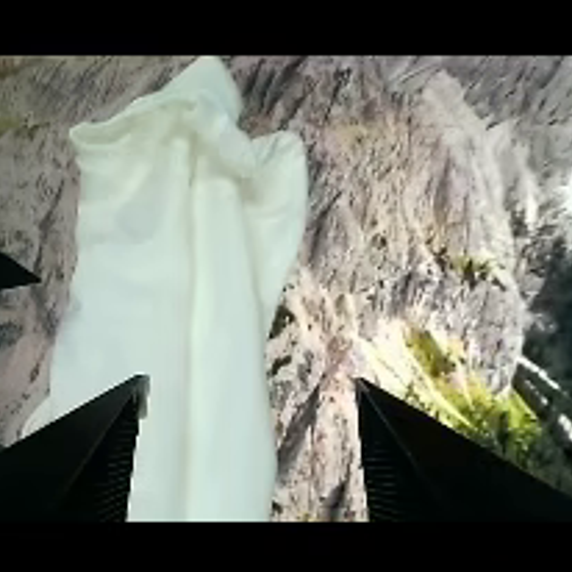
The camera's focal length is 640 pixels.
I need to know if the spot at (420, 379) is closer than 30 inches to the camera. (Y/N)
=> Y.
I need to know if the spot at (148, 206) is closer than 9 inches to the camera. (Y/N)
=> N.
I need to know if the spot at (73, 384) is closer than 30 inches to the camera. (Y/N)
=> Y.
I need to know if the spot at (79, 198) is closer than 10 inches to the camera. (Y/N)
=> N.
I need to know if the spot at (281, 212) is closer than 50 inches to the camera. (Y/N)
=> Y.
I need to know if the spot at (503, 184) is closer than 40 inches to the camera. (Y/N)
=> Y.
